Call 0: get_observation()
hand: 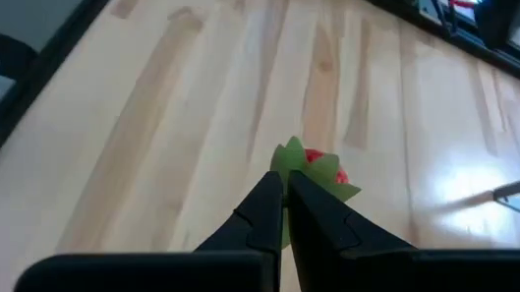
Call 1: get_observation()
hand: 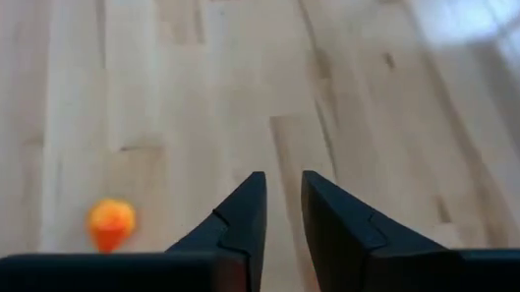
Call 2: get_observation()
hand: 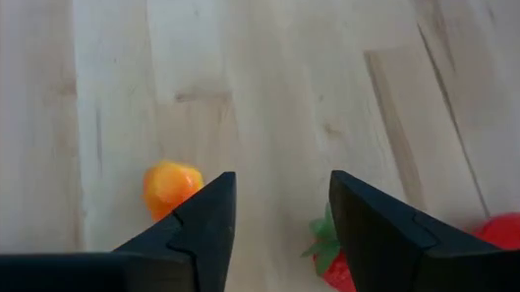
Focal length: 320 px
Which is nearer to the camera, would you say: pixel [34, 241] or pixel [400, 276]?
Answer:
pixel [400, 276]
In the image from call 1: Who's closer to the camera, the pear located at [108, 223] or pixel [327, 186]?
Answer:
pixel [327, 186]
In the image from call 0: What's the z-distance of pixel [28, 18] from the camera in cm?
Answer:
28.4
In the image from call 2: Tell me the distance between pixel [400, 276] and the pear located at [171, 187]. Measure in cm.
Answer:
11.2
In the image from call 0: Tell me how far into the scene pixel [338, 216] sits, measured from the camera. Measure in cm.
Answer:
7.3
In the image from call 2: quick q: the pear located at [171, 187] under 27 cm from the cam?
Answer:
Yes
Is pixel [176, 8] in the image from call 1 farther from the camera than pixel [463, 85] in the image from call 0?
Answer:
No
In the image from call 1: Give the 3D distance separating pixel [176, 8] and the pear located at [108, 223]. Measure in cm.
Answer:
20.3
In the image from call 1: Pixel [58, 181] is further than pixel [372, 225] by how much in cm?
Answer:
16.8
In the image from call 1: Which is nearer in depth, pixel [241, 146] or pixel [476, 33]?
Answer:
pixel [241, 146]
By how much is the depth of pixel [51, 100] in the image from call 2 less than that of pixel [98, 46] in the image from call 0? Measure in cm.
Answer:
11.5
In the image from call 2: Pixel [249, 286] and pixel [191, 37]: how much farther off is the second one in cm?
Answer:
3.1
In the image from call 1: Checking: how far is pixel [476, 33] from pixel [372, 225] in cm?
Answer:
35.7
